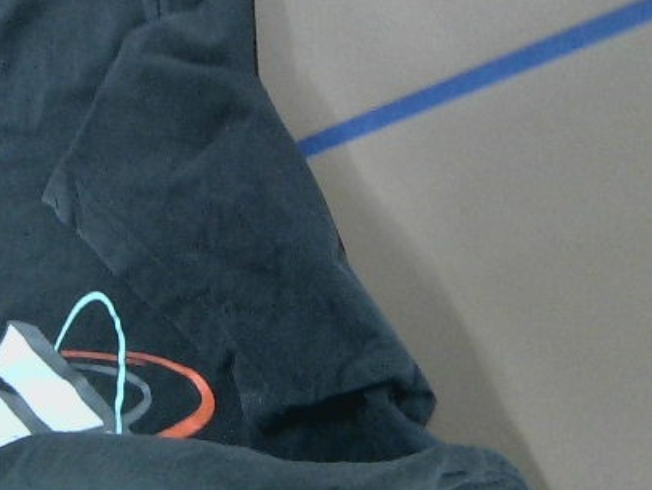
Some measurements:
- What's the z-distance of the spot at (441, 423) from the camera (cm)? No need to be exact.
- The camera is 37 centimetres from the spot at (441, 423).
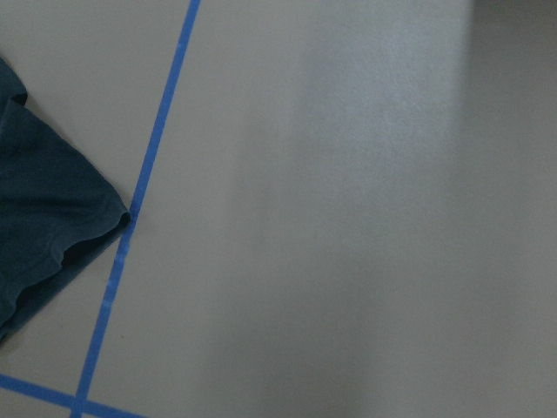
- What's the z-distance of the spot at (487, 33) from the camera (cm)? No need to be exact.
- The camera is 34 centimetres from the spot at (487, 33).
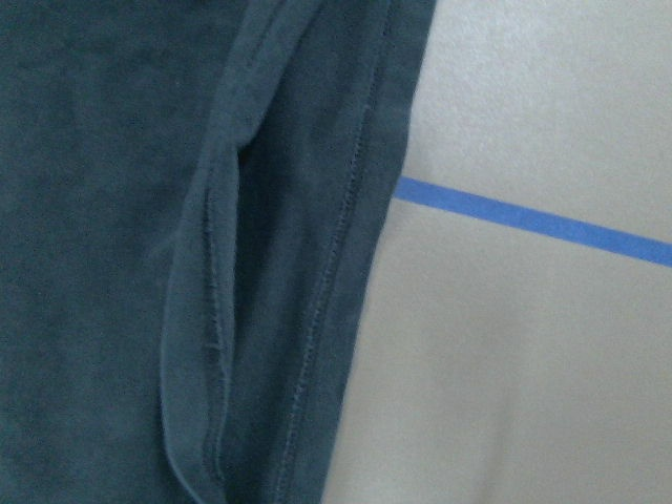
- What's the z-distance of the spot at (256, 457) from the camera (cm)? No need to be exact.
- The camera is 19 centimetres from the spot at (256, 457).
